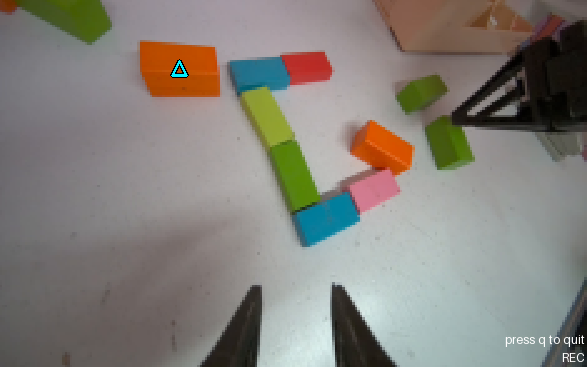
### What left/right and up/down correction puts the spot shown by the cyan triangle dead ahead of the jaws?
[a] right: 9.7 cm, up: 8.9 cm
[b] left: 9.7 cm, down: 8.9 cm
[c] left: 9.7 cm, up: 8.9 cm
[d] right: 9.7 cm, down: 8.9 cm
c

